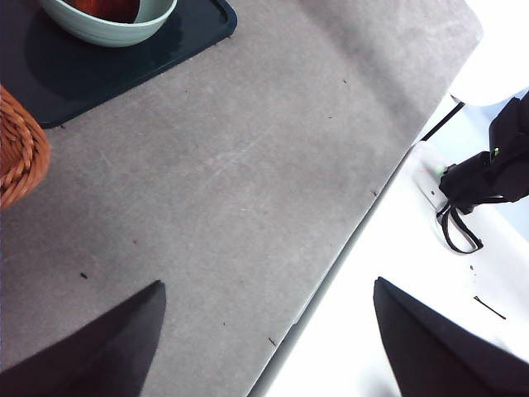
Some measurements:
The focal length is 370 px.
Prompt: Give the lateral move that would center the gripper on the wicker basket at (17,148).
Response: Left by 6.1 in.

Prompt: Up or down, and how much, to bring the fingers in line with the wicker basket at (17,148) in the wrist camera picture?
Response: Up by 0.8 in.

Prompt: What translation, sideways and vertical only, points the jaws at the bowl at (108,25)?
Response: Left by 5.0 in, up by 3.7 in.

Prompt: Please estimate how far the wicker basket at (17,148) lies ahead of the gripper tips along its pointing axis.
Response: About 4.8 in.

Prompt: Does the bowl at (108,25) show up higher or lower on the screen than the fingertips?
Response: Higher.

